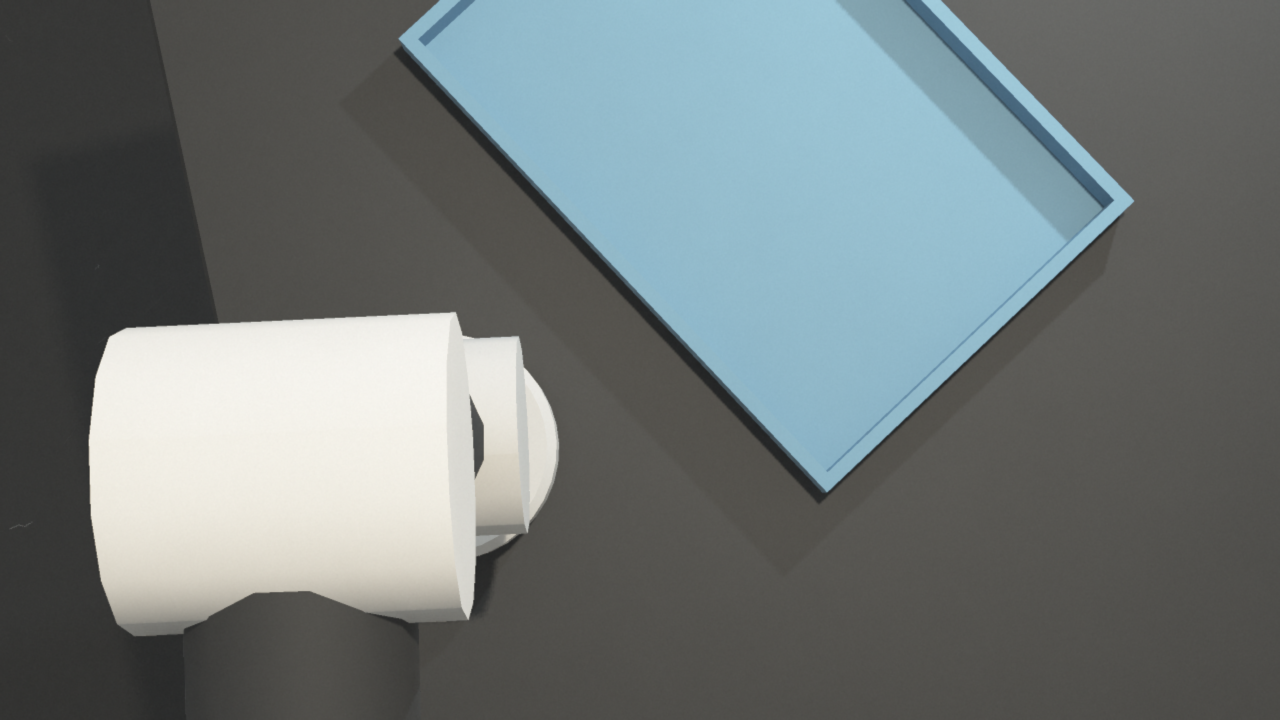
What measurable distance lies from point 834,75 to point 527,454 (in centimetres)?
24.4

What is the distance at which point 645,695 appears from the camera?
35.76 inches

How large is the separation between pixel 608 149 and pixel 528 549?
18.5cm

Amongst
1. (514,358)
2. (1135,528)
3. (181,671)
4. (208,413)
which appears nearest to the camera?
(208,413)

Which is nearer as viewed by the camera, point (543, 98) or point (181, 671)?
point (543, 98)

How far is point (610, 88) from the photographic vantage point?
92.5 centimetres

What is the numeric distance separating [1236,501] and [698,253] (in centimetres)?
26.7

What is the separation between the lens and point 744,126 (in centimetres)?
92.4

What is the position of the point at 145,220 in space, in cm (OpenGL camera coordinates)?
(-44.6, 12.6, -183.0)

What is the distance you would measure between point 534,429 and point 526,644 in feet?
0.333

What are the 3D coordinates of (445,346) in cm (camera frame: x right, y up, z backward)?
(-4.6, 0.3, -47.9)

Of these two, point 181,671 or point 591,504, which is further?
point 181,671

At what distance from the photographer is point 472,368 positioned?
755 millimetres

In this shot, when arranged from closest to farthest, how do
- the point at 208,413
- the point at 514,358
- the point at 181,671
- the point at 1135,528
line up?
the point at 208,413 → the point at 514,358 → the point at 1135,528 → the point at 181,671

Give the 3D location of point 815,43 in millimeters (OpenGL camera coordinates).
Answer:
(80, 144, -927)

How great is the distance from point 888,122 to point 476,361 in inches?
10.37

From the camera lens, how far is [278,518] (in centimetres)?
46.5

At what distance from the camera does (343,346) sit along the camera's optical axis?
18.91 inches

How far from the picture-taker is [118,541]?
18.35 inches

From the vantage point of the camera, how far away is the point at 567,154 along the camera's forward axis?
0.923m

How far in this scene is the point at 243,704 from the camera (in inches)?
18.87

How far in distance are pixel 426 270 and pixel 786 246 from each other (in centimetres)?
16.4
